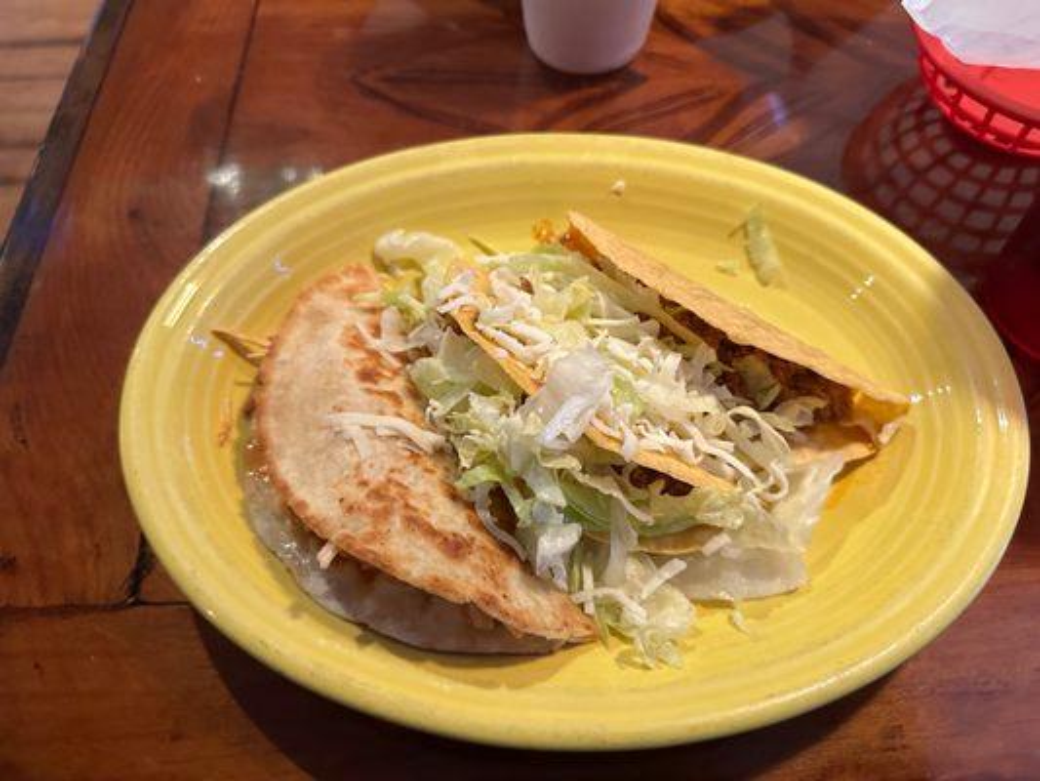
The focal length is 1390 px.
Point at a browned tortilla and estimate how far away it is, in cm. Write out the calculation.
Position in the image: (734, 336)
Endpoints: (477, 270), (890, 422)
Size in the image = sqrt((890 - 477)^2 + (422 - 270)^2) = 440 px
True size ≈ 14.7 cm
Distance = focal length * true size / size in the image = 1390 * 14.7 / 440 = 46.4 cm
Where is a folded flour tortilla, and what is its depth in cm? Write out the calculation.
Position in the image: (391, 493)
Endpoints: (281, 328), (496, 649)
Size in the image = sqrt((496 - 281)^2 + (649 - 328)^2) = 386 px
True size ≈ 11.5 cm
Distance = focal length * true size / size in the image = 1390 * 11.5 / 386 = 41.4 cm
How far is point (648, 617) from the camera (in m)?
0.415
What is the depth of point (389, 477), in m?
0.423
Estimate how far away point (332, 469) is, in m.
0.425
